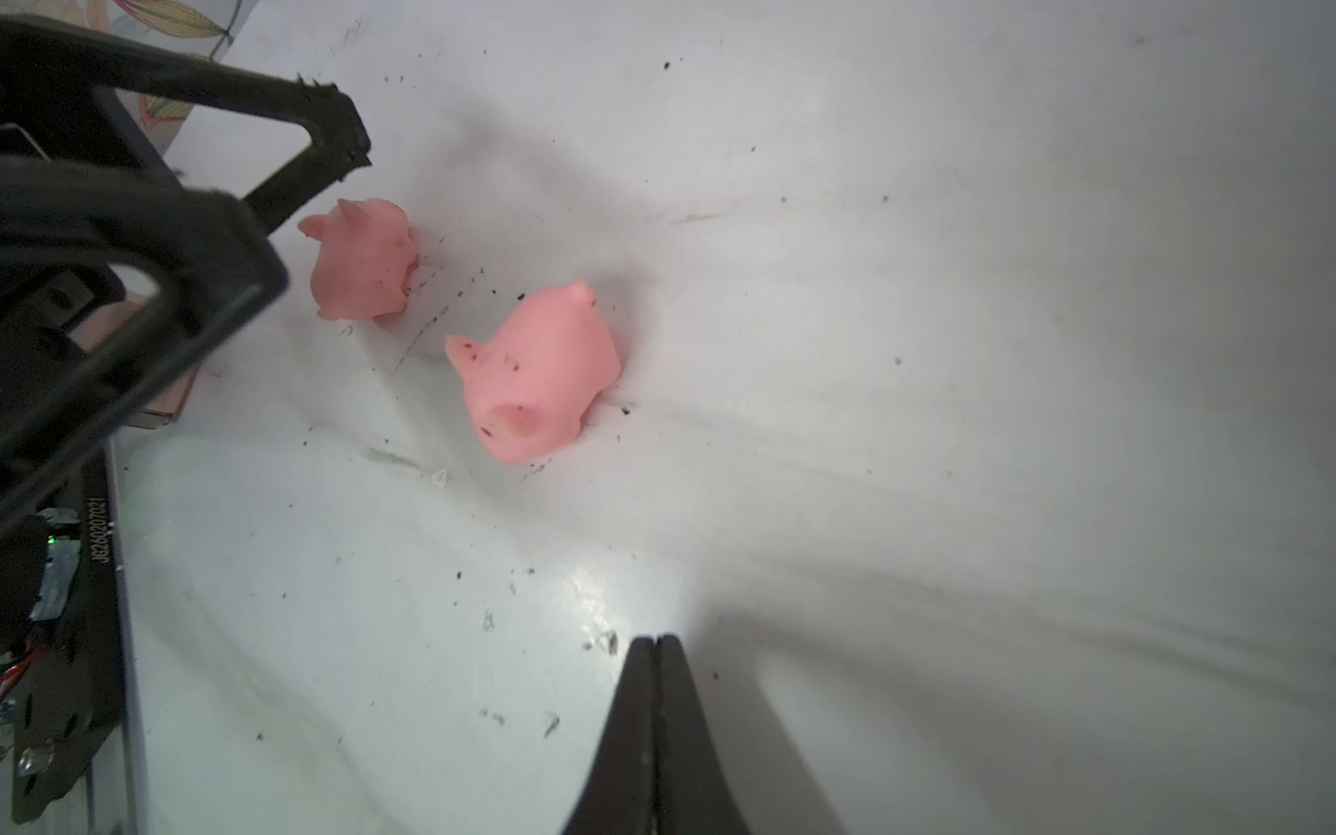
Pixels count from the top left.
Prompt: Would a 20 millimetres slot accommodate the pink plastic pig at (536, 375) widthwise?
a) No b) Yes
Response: a

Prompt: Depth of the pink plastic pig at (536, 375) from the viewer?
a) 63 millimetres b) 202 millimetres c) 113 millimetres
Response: c

